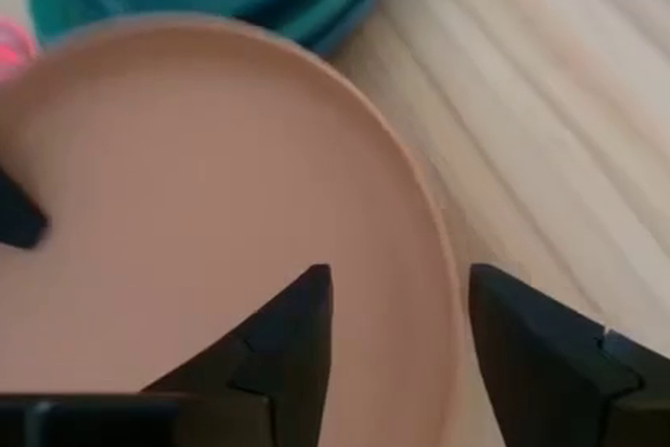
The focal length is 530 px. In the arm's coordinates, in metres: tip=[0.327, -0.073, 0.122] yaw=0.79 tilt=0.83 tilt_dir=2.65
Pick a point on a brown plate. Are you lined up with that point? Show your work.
Brown plate: pixel (215, 167)
Going straight down, the gripper lands at: (472, 355)
Error right in the image ≈ -0.082 m
Error up in the image ≈ 0.061 m
Image right, in the arm's axes = (cos(yaw), sin(yaw)) = (cos(0.79), sin(0.79)) = (0.704, 0.710)
Image up, in the arm's axes = (-sin(yaw), cos(yaw)) = (-0.710, 0.704)
Move = error right × image right + error up × image up = -0.082 × (0.704, 0.710) + 0.061 × (-0.710, 0.704) = (-0.101, -0.015) m
Target = tip + move = (0.327, -0.073) + (-0.101, -0.015) = (0.226, -0.088) m
Length of the move = √((-0.101)² + (-0.015)²) = 0.102 m
Lined up (within 0.02 m)? 0.102 ≥ 0.02, so no
